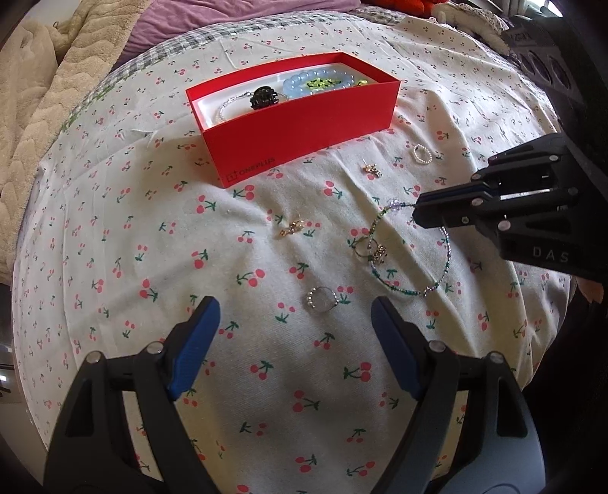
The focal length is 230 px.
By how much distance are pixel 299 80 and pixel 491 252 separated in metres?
0.226

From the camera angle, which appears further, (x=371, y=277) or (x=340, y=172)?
(x=340, y=172)

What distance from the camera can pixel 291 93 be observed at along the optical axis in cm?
17.7

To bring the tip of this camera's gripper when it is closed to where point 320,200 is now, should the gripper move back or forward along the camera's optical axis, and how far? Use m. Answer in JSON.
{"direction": "forward", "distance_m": 0.038}

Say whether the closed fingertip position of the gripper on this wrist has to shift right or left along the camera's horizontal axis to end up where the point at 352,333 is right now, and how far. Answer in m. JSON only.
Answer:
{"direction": "right", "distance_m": 0.034}

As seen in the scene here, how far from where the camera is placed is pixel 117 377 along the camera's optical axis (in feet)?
0.176

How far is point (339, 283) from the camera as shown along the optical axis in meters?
0.141

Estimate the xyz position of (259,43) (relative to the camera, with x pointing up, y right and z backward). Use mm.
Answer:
(338, -60, -295)

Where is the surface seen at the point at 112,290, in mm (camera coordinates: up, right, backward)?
(-40, -143, -139)

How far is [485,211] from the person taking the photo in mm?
90

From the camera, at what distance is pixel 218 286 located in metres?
0.139

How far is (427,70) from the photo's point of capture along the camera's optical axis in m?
0.282

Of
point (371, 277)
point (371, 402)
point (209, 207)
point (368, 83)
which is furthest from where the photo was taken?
point (368, 83)

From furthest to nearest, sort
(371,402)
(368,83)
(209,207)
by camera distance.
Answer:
(368,83), (209,207), (371,402)

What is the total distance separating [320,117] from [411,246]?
0.384 ft

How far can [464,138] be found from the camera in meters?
0.175

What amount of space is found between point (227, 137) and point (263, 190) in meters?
0.049

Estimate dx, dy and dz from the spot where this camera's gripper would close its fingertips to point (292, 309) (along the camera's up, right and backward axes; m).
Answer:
(-0.006, -0.001, -0.002)

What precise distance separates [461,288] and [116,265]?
26.1 centimetres

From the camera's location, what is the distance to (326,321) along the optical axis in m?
0.129

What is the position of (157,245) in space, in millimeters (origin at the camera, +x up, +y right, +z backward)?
(-4, -101, -152)

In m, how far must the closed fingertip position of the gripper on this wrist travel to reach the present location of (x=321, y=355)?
0.035

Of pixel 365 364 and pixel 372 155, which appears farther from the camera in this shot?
pixel 372 155

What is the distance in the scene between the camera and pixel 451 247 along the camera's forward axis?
0.145 metres

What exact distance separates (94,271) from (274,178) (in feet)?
0.585

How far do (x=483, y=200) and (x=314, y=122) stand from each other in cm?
13.1

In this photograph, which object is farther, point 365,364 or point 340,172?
point 340,172
